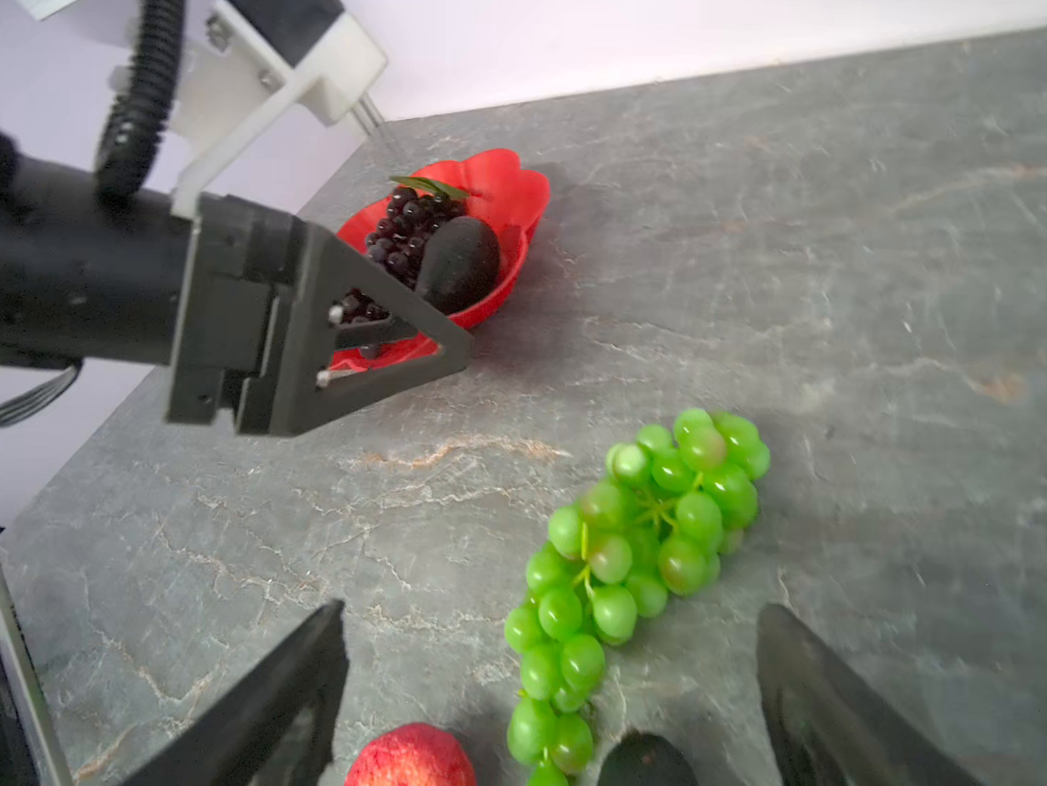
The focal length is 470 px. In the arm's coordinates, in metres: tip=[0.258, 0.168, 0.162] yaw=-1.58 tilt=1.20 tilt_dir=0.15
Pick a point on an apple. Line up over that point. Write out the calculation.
Apple: at (410, 766)
Spot straight below the gripper: (678, 713)
Gap right in the picture ≈ -0.101 m
Gap up in the picture ≈ -0.016 m
Picture right, in the arm's axes = (cos(yaw), sin(yaw)) = (cos(-1.58), sin(-1.58)) = (-0.009, -1.000)
Picture up, in the arm's axes = (-sin(yaw), cos(yaw)) = (1.000, -0.009)
Move = gap right × picture right + gap up × picture up = -0.101 × (-0.009, -1.000) + (-0.016) × (1.000, -0.009) = (-0.015, 0.101) m
Goal = tip + move = (0.258, 0.168) + (-0.015, 0.101) = (0.243, 0.269) m
Length of the move = √((-0.015)² + 0.101²) = 0.102 m
Lined up before moving (within 0.02 m)? 0.102 ≥ 0.02, so no
